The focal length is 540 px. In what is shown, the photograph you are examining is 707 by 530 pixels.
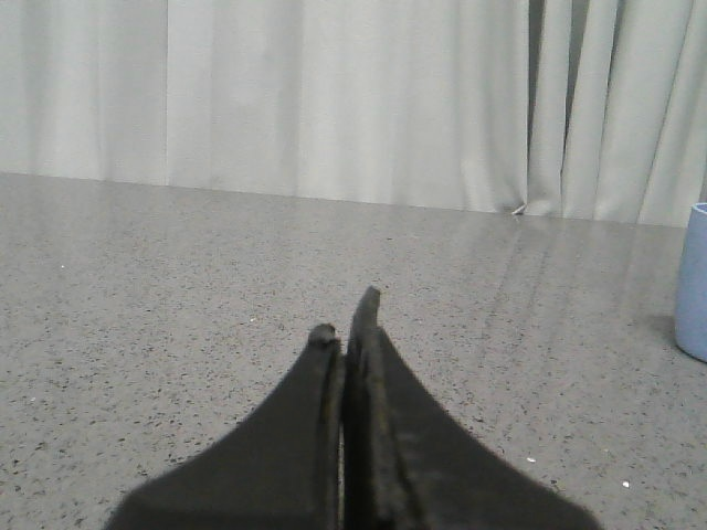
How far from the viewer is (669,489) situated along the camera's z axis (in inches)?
10.15

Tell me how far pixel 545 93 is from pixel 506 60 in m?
0.075

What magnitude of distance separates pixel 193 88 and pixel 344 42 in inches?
8.34

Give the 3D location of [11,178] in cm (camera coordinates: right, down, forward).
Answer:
(-46.6, -8.5, 74.3)

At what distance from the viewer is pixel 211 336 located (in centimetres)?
36.1

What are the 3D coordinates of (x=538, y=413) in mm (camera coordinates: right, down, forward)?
(104, 98, 309)

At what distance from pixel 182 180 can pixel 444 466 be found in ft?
2.492

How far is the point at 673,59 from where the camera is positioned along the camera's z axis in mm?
756

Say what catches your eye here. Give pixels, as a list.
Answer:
- blue cup [694,281]

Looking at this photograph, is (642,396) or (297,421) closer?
(297,421)

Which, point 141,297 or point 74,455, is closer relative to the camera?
point 74,455

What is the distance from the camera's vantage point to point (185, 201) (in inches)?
27.90

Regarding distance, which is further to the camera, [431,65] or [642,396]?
[431,65]

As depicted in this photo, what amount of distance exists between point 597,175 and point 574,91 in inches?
5.10

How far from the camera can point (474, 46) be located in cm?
73.4

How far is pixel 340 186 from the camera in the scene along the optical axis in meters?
0.792

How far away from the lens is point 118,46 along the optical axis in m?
0.714

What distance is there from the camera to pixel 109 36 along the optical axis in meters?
0.710
